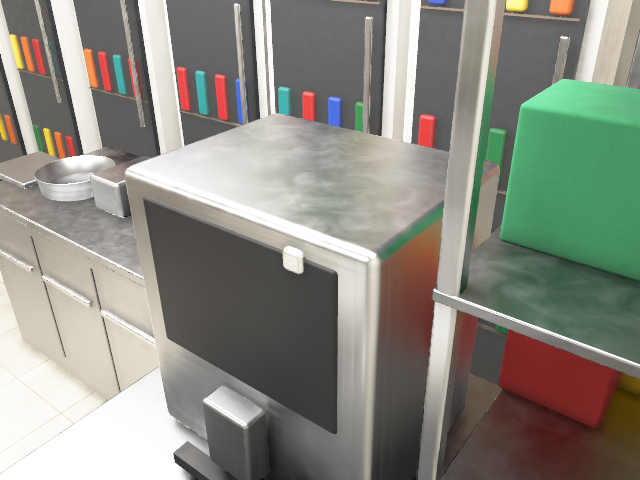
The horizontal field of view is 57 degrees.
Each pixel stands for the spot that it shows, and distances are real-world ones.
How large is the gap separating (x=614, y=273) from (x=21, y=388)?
286.9 cm

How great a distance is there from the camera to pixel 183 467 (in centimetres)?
123.1

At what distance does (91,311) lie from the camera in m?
2.494

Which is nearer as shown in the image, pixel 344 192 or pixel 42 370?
pixel 344 192

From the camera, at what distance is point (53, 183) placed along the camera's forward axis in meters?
2.828

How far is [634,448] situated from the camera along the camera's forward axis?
1.182 metres

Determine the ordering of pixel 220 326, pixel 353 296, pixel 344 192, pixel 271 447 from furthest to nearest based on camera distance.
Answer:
pixel 271 447
pixel 220 326
pixel 344 192
pixel 353 296

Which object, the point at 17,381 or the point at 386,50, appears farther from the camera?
the point at 17,381

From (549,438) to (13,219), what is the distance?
238.2 centimetres

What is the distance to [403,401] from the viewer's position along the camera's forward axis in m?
1.017

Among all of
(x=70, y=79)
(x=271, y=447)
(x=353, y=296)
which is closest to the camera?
(x=353, y=296)

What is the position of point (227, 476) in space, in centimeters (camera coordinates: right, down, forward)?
(-18.7, 47.8, 118.0)

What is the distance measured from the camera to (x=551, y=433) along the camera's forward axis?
121.9 cm

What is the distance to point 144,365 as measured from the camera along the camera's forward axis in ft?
7.818

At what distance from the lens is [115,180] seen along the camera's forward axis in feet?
8.019

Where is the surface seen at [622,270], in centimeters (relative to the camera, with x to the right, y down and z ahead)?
(42.0, 4.2, 81.2)

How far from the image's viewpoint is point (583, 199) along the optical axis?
806 millimetres

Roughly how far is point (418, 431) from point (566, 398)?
347 mm

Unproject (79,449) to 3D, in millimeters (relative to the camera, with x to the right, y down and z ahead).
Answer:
(-535, 466, 1301)

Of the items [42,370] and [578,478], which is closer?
[578,478]

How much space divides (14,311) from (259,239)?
270.5 centimetres

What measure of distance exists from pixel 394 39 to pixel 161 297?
145.4 cm

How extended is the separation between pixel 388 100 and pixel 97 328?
1.560 metres
